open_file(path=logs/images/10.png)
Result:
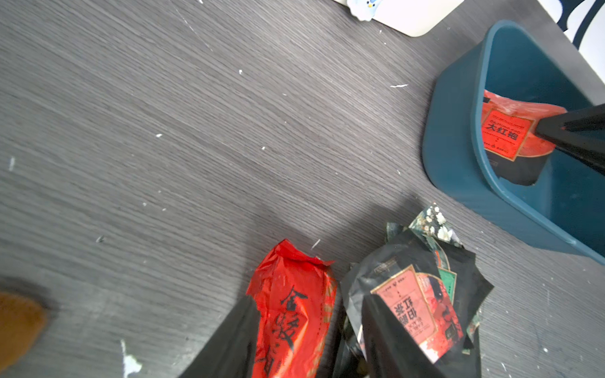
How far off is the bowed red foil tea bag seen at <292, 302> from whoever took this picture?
roughly 136 mm

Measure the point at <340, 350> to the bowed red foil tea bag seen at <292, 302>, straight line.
roughly 61 mm

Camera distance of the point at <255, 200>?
roughly 165 mm

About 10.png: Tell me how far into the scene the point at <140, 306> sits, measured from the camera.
roughly 134 mm

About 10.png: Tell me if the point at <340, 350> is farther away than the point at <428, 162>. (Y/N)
N

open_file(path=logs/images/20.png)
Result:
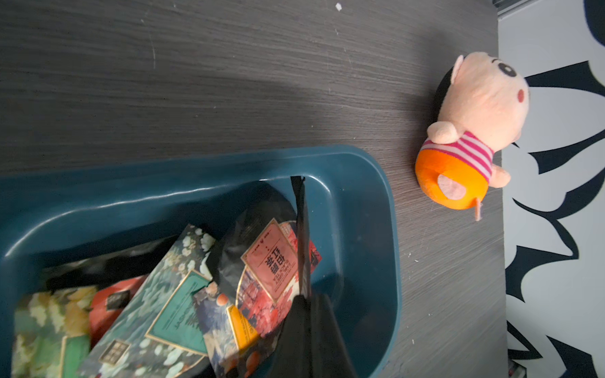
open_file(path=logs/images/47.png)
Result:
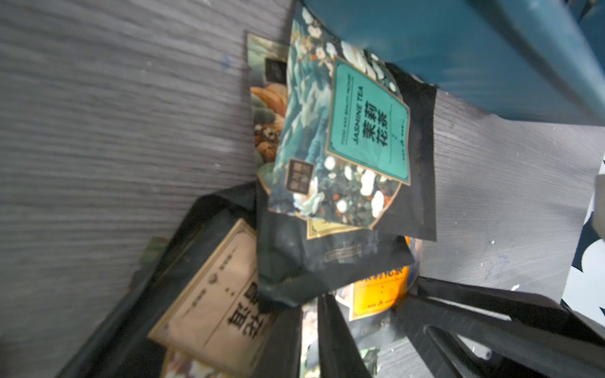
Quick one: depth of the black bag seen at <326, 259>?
roughly 84 mm

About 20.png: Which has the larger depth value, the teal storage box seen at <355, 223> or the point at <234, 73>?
the teal storage box seen at <355, 223>

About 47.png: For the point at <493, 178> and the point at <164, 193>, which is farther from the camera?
the point at <493, 178>

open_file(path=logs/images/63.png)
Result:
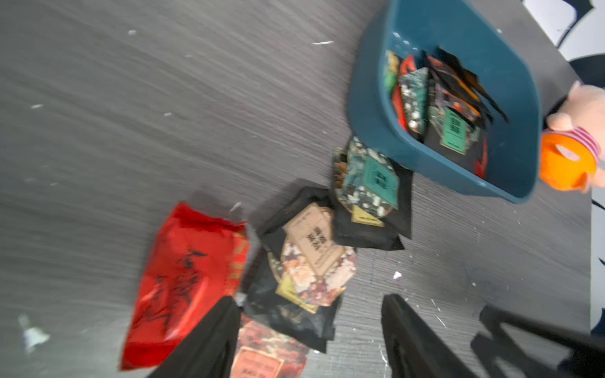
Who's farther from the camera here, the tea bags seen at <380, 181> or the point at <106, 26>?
the tea bags seen at <380, 181>

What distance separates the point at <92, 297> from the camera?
roughly 145 mm

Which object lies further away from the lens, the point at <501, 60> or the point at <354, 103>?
the point at <501, 60>

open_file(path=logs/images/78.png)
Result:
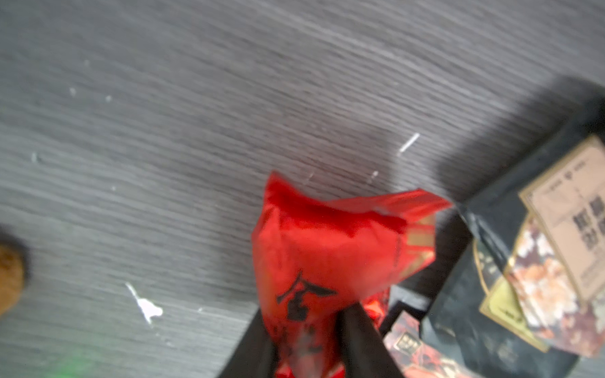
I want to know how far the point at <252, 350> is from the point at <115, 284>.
roughly 69 mm

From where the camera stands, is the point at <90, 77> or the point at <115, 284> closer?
the point at <90, 77>

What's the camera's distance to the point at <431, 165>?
roughly 87 mm

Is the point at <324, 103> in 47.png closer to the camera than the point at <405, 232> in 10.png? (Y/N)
Y

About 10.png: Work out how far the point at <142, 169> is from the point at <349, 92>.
roughly 171 mm

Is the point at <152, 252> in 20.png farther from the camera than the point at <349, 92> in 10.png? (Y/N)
N

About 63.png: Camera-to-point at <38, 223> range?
roughly 137 mm

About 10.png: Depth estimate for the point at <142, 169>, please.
roughly 142 mm

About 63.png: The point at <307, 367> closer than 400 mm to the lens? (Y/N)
Y

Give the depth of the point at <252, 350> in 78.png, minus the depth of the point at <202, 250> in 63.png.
-77 mm

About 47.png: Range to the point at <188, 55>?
roughly 68 mm

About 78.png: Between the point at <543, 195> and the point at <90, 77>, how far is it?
roughly 151 mm

